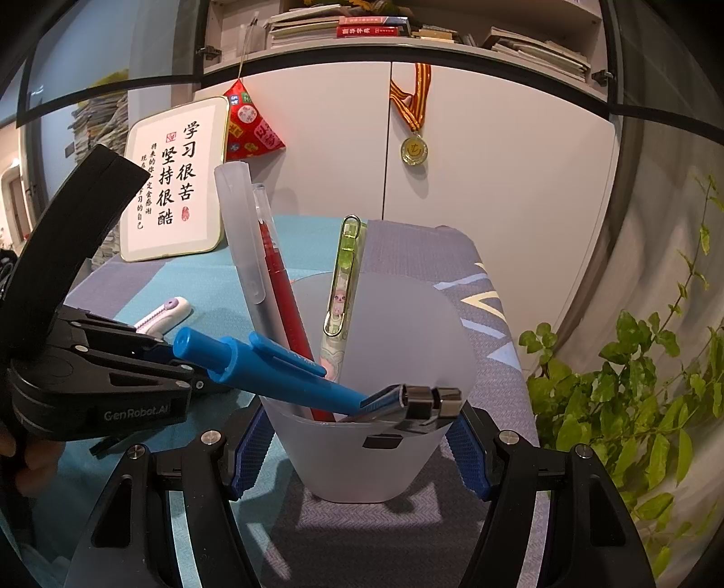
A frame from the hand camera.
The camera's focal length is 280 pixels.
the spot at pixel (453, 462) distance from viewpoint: 137 mm
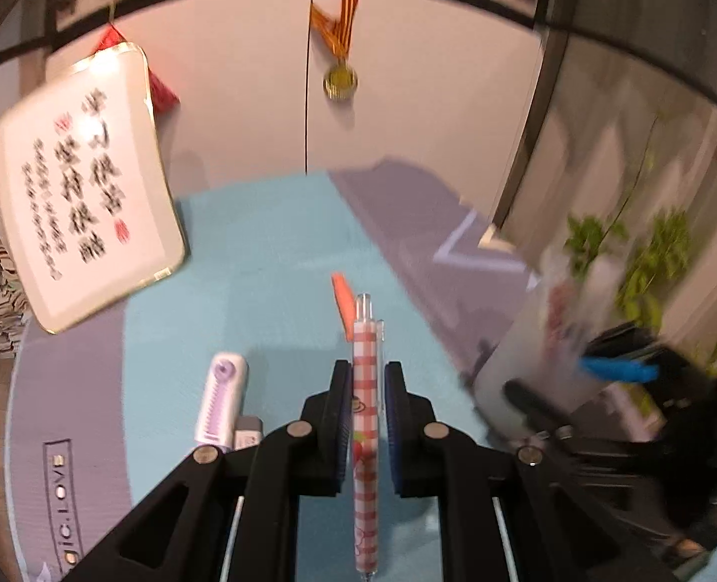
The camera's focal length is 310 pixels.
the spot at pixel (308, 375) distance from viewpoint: 204 mm
